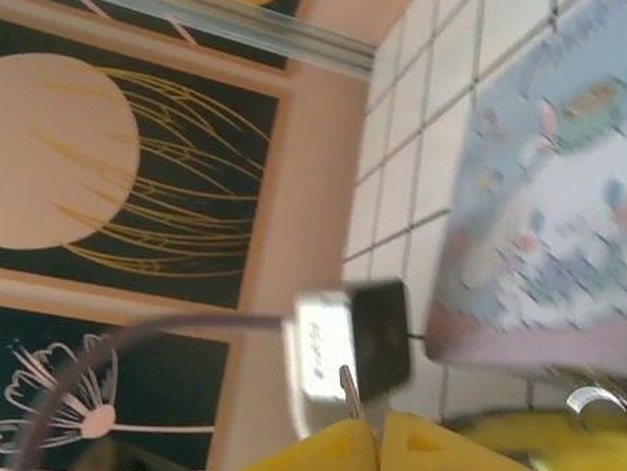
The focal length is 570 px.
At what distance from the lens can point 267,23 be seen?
81.2 cm

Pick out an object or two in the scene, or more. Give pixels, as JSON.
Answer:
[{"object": "key", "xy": [350, 397]}]

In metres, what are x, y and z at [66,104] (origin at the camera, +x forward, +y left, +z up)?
(0.750, 0.312, 0.167)

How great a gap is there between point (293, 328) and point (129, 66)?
66.8 centimetres

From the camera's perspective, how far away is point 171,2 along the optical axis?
0.790m

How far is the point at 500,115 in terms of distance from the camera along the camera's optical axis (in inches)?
9.07

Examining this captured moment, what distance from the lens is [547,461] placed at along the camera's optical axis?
0.149 m

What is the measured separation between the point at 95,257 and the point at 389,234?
0.378 meters

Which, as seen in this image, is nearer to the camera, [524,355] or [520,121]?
[524,355]

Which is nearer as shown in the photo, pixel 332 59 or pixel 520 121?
pixel 520 121

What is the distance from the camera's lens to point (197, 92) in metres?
0.794

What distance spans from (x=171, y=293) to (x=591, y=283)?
640 millimetres

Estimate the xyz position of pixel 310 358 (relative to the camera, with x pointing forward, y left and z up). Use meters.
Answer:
(0.201, 0.001, -0.043)

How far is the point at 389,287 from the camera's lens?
216mm

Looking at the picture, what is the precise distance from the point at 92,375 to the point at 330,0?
0.560 m

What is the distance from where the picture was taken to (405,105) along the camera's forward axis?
0.602 m

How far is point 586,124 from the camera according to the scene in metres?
0.170

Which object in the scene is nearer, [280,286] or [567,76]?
[567,76]
